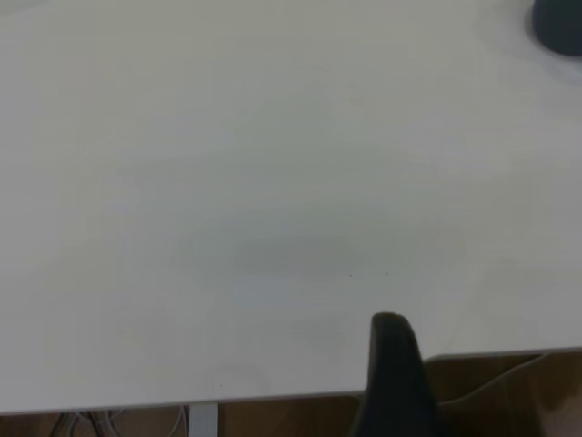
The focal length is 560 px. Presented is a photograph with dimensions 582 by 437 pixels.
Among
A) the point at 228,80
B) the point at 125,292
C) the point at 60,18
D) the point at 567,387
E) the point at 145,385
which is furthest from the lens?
the point at 567,387

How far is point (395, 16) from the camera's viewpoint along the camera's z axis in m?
0.613

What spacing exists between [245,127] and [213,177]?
6.5 cm

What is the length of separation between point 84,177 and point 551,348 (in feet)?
1.446

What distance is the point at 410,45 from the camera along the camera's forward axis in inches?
23.38

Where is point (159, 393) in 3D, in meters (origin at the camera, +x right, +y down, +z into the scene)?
(-0.109, 0.134, 0.446)

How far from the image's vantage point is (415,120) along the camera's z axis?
21.67 inches

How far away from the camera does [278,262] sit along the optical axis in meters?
0.489

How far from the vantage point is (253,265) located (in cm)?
48.9

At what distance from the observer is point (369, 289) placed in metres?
0.475

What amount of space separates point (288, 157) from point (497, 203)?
0.198 metres

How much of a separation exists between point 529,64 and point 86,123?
1.491 feet

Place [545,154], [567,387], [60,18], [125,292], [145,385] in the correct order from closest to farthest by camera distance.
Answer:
1. [145,385]
2. [125,292]
3. [545,154]
4. [60,18]
5. [567,387]

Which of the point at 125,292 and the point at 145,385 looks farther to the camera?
the point at 125,292

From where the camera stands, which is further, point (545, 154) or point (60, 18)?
point (60, 18)

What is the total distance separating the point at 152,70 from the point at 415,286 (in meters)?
0.354

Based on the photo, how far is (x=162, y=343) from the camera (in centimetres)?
46.3

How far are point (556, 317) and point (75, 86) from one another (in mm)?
511

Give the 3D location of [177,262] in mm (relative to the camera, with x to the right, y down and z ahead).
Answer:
(-106, 33, 494)

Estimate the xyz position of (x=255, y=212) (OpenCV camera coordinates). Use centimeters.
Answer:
(-3.9, -1.2, 51.3)

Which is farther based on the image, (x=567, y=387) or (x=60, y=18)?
(x=567, y=387)

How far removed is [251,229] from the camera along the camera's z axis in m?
0.505

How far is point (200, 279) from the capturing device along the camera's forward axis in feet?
1.594
